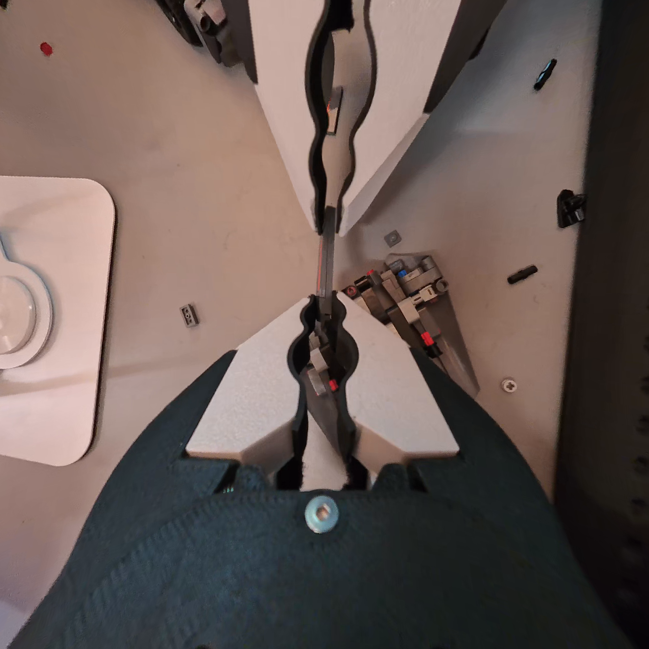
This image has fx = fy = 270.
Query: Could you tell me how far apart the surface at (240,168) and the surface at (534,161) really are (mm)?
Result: The distance is about 198 millimetres.
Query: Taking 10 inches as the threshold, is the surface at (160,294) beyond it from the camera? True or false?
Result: false
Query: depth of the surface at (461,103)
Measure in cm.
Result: Depth: 17.9 centimetres.
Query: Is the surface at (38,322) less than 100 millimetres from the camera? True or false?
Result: false
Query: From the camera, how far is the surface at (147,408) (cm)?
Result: I'd say 20.8 centimetres.
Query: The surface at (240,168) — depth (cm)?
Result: Its depth is about 20.1 centimetres.
